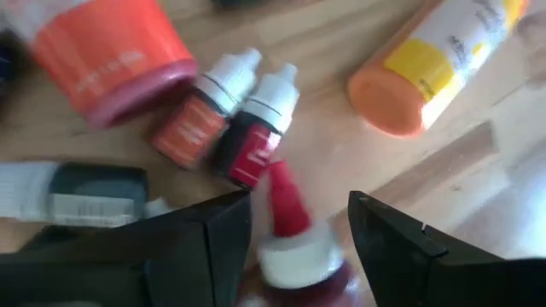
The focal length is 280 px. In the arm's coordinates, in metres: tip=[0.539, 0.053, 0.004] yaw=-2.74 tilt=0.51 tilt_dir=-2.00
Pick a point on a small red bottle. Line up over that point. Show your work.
Small red bottle: pixel (290, 234)
Going straight down, the gripper lands at: (299, 198)
Error right in the picture ≈ -0.012 m
Error up in the picture ≈ -0.008 m
Picture right, in the arm's axes = (cos(yaw), sin(yaw)) = (cos(-2.74), sin(-2.74)) = (-0.920, -0.391)
Picture up, in the arm's axes = (-sin(yaw), cos(yaw)) = (0.391, -0.920)
Move = error right × picture right + error up × picture up = -0.012 × (-0.920, -0.391) + (-0.008) × (0.391, -0.920) = (0.008, 0.012) m
New position = tip + move = (0.539, 0.053) + (0.008, 0.012) = (0.547, 0.065) m
Distance to move = √(0.008² + 0.012²) = 0.014 m
Lined up to begin with (within 0.02 m)? 0.014 < 0.02, so yes
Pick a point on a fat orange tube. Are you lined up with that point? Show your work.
Fat orange tube: pixel (397, 94)
Going straight down, the gripper lands at: (299, 198)
Error right in the picture ≈ 0.025 m
Error up in the picture ≈ 0.041 m
Picture right, in the arm's axes = (cos(yaw), sin(yaw)) = (cos(-2.74), sin(-2.74)) = (-0.920, -0.391)
Picture up, in the arm's axes = (-sin(yaw), cos(yaw)) = (0.391, -0.920)
Move = error right × picture right + error up × picture up = 0.025 × (-0.920, -0.391) + 0.041 × (0.391, -0.920) = (-0.007, -0.047) m
New position = tip + move = (0.539, 0.053) + (-0.007, -0.047) = (0.532, 0.006) m
Distance to move = √((-0.007)² + (-0.047)²) = 0.048 m
Lined up (within 0.02 m)? 0.048 ≥ 0.02, so no
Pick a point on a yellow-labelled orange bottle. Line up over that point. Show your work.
Yellow-labelled orange bottle: pixel (435, 59)
Going straight down, the gripper lands at: (299, 198)
Error right in the picture ≈ 0.033 m
Error up in the picture ≈ 0.051 m
Picture right, in the arm's axes = (cos(yaw), sin(yaw)) = (cos(-2.74), sin(-2.74)) = (-0.920, -0.391)
Picture up, in the arm's axes = (-sin(yaw), cos(yaw)) = (0.391, -0.920)
Move = error right × picture right + error up × picture up = 0.033 × (-0.920, -0.391) + 0.051 × (0.391, -0.920) = (-0.010, -0.060) m
New position = tip + move = (0.539, 0.053) + (-0.010, -0.060) = (0.529, -0.007) m
Distance to move = √((-0.010)² + (-0.060)²) = 0.061 m
Lined up to begin with (within 0.02 m)? 0.061 ≥ 0.02, so no
